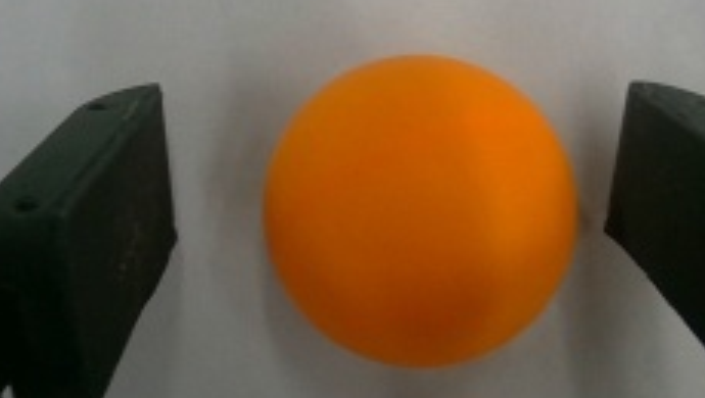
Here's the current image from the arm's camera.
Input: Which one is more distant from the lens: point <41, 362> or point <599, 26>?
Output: point <599, 26>
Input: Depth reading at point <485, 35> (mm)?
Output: 108 mm
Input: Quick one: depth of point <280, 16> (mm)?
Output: 110 mm
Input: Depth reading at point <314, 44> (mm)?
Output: 110 mm
